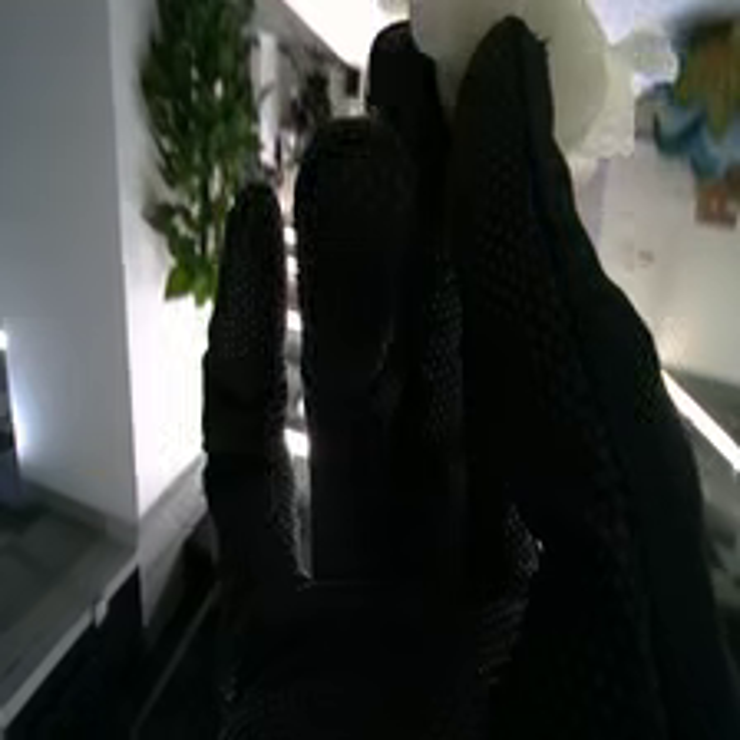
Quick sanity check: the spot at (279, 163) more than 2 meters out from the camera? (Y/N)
Y

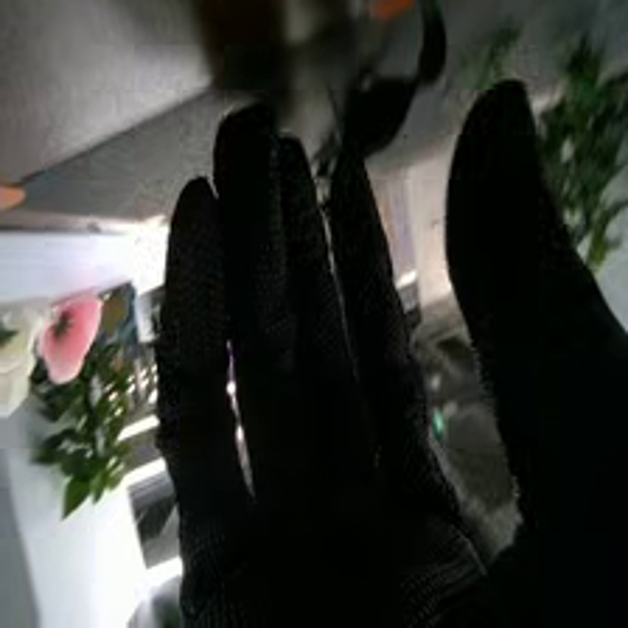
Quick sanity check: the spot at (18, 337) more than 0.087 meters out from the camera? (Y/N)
Y

